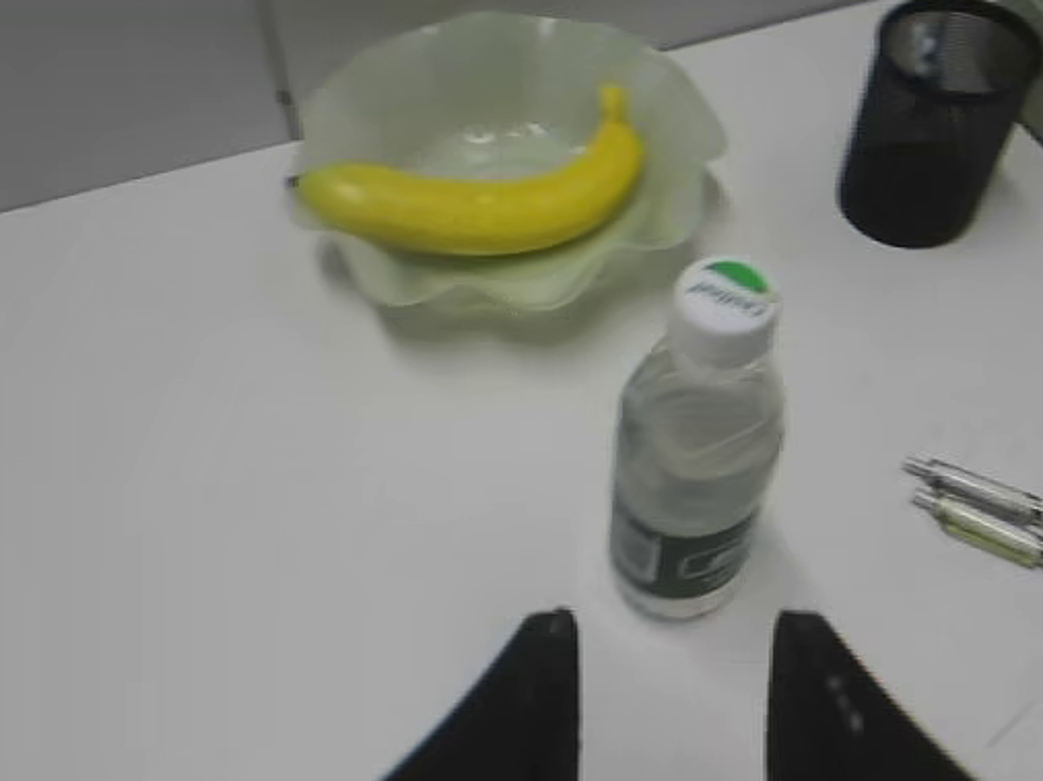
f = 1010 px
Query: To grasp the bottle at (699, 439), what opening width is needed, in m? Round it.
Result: Just about 0.05 m.
